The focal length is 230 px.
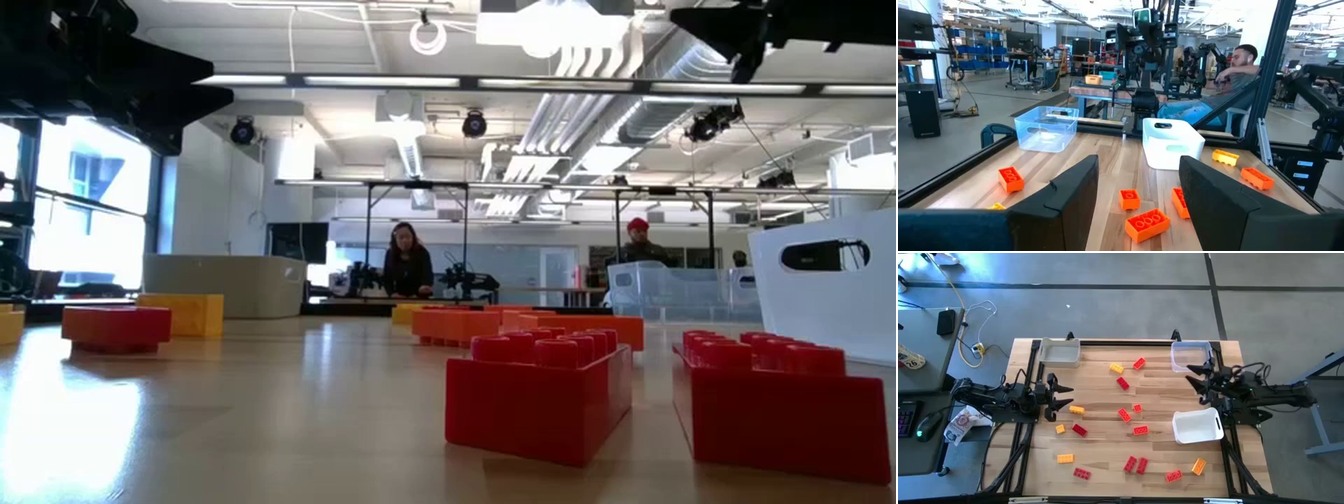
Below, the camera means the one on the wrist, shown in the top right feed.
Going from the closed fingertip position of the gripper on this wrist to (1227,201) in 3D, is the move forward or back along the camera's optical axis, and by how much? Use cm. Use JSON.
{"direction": "back", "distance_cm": 4.1}

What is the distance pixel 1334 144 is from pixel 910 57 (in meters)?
4.676

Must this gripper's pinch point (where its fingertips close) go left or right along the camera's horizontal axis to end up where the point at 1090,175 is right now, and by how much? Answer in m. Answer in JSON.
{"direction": "left", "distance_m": 0.022}

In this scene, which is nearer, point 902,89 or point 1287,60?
point 902,89

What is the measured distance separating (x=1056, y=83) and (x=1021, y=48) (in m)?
0.978

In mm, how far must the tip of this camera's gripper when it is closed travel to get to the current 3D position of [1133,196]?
333

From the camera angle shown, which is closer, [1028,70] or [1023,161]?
[1023,161]

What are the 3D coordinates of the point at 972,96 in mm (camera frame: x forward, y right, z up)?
(4085, -2749, 567)

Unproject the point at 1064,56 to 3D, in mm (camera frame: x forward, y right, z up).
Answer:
(4569, -1173, 1436)

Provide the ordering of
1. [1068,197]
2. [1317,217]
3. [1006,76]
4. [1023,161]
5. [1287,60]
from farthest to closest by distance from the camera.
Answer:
1. [1006,76]
2. [1287,60]
3. [1023,161]
4. [1068,197]
5. [1317,217]

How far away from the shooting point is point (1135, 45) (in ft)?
1.924

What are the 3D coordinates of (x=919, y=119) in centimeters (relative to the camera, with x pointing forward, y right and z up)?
(265.5, -241.3, 9.6)

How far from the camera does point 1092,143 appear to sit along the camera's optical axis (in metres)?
0.703

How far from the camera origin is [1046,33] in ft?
15.217

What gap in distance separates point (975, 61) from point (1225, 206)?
5.256 meters

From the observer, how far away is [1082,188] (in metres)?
0.073

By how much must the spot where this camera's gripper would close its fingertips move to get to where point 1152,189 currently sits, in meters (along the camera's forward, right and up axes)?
(0.370, 0.054, -0.112)

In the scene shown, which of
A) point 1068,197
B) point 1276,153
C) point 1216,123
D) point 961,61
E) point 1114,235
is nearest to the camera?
point 1068,197

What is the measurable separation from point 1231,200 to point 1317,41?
18.933ft

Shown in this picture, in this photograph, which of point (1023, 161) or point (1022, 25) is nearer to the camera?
point (1023, 161)

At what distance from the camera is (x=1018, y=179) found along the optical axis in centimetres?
43.8

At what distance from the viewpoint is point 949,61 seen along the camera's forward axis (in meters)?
3.893

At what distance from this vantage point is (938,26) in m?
3.510

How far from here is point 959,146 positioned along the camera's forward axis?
2456 mm

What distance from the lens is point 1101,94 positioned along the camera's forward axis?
1.906 m

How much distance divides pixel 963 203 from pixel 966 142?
2665 mm

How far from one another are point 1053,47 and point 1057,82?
0.707m
